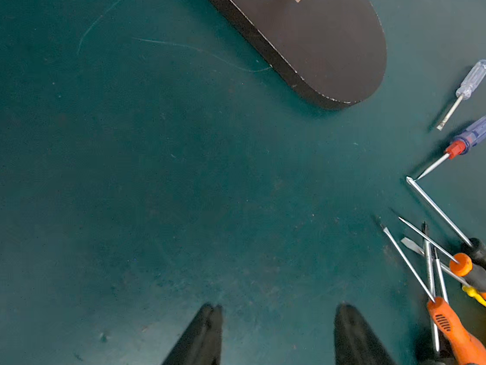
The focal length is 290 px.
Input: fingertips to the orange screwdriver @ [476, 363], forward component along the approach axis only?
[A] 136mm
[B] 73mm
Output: B
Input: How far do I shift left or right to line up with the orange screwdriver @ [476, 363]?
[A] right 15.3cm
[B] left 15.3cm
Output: A
